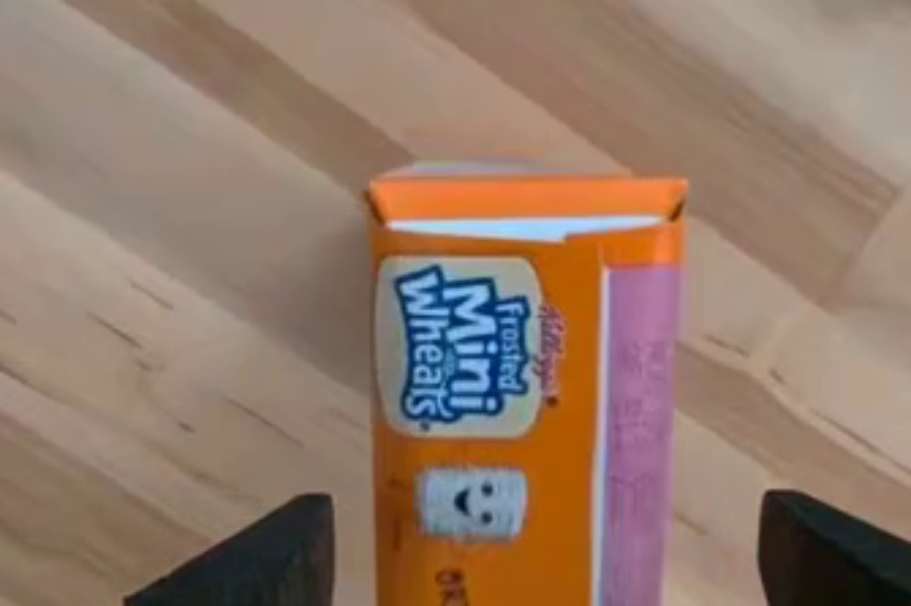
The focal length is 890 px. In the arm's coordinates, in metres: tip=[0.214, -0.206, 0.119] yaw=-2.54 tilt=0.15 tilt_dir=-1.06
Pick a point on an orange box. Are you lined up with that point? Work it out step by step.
Orange box: pixel (520, 441)
Going straight down, the gripper lands at: (556, 512)
Error right in the image ≈ -0.005 m
Error up in the image ≈ 0.009 m
Image right, in the arm's axes = (cos(yaw), sin(yaw)) = (cos(-2.54), sin(-2.54)) = (-0.824, -0.566)
Image up, in the arm's axes = (-sin(yaw), cos(yaw)) = (0.566, -0.824)
Move = error right × image right + error up × image up = -0.005 × (-0.824, -0.566) + 0.009 × (0.566, -0.824) = (0.009, -0.005) m
Target = tip + move = (0.214, -0.206) + (0.009, -0.005) = (0.223, -0.211) m
Distance to move = √(0.009² + (-0.005)²) = 0.010 m
Lined up (within 0.02 m)? 0.010 < 0.02, so yes
